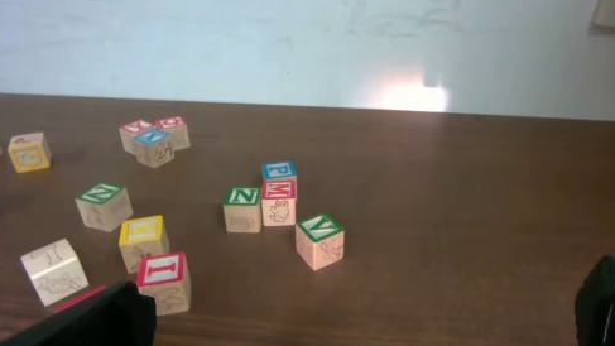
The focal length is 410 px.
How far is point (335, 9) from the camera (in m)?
0.56
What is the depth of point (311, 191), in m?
0.44
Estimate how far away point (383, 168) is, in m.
0.48
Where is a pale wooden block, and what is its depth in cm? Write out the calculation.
Location: (53, 269)
Opposite edges: (43, 248), (67, 295)
Size in the image = √((67 - 43)² + (295 - 248)²) = 53 px
Actual size ≈ 3.9 cm
Depth = focal length × actual size / size in the image = 410 × 3.9 / 53 = 30.2 cm
